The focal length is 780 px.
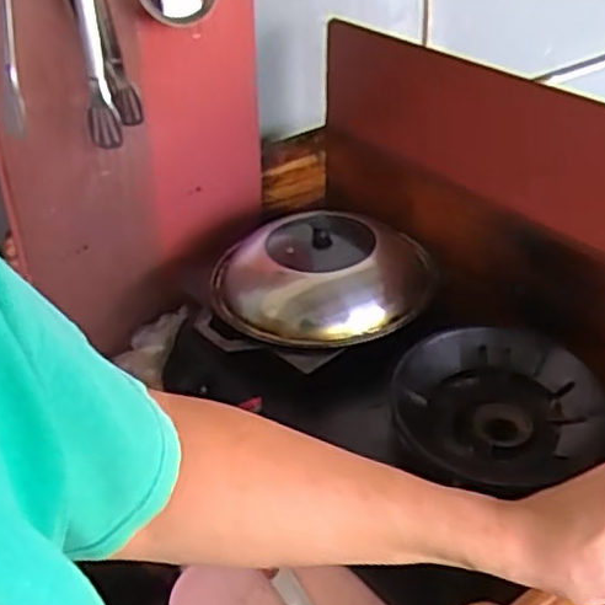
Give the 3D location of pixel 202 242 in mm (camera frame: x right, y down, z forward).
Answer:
(-166, -99, 1287)

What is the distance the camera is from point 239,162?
4.193 ft

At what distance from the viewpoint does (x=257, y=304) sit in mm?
1118

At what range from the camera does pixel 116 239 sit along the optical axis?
3.928 ft

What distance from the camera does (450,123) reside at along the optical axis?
120.3 centimetres

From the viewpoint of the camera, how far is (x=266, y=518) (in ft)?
1.580

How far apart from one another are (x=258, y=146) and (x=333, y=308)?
0.358 meters

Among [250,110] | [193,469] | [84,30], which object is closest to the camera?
[193,469]

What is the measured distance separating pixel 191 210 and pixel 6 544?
1035 millimetres

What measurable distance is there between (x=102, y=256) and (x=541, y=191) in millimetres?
659

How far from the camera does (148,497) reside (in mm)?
423

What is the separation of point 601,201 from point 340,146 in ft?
1.604

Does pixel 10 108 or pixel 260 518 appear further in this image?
pixel 10 108

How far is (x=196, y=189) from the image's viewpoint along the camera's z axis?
49.17 inches

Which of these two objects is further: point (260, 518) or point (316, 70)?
point (316, 70)

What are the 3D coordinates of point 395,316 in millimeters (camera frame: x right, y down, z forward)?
(126, 19, 1052)

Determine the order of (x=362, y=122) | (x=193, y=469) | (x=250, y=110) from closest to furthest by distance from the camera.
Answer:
(x=193, y=469)
(x=250, y=110)
(x=362, y=122)

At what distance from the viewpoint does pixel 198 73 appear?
109.3 cm

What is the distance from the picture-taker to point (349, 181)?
53.60 inches

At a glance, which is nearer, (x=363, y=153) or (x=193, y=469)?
(x=193, y=469)

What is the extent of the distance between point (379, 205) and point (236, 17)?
1.302 ft

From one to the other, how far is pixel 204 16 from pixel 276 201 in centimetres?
40.9

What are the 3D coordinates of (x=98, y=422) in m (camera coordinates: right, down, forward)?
(-0.100, 0.059, 0.385)
